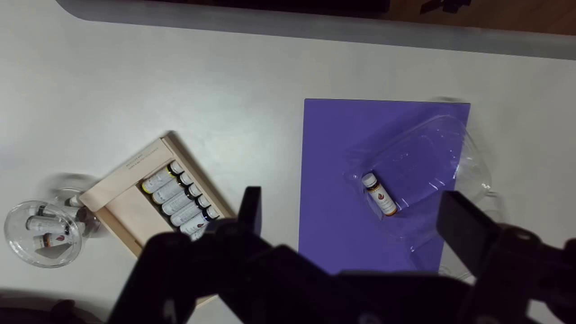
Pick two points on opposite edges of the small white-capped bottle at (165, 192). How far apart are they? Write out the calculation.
Real size: about 7.6 cm
Endpoints: (153, 201), (189, 176)
Size in the image = sqrt((189 - 153)^2 + (201 - 176)^2) = 44 px
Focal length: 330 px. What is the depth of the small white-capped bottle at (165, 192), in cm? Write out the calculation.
Depth = focal length * real size / size in the image = 330 * 7.6 / 44 = 57.0 cm
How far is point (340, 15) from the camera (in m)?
0.51
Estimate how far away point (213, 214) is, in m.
0.56
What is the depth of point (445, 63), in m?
0.50
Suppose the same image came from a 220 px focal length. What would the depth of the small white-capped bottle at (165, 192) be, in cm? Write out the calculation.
Depth = focal length * real size / size in the image = 220 * 7.6 / 44 = 38.0 cm
